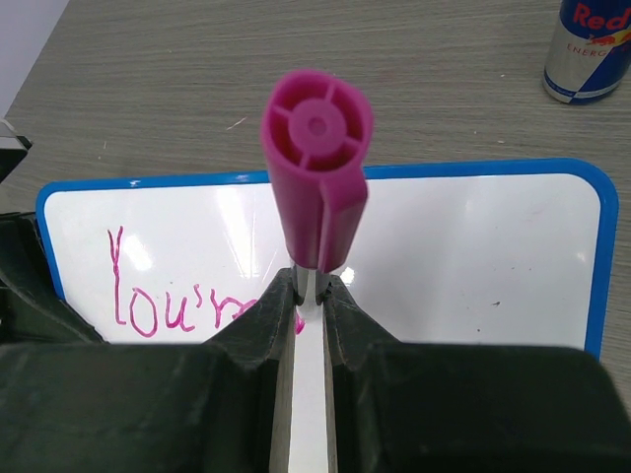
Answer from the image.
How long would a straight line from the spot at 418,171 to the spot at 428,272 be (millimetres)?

roughly 45 mm

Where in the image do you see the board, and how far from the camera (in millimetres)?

463,267, 168 mm

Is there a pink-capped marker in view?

yep

